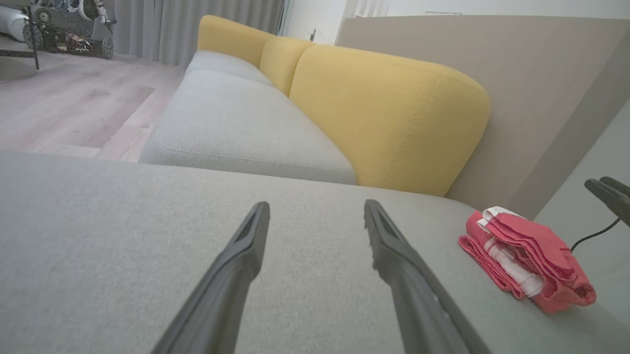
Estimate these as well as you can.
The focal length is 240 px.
How far is point 167,22 from me, looking through this camera (cm)?
Around 278.8 centimeters.
Which has the larger distance to the camera, point 538,280 or point 391,26?
Point 391,26.
If I'm looking through this camera, how far away is point 397,203 (cm)?
Around 49.7 centimeters.
Estimate the distance between the camera and point 52,60. Measure in cm.
Around 184.1 centimeters.
Checking: how far is point 501,140 from my camera right now (cm)?
Around 70.7 centimeters.
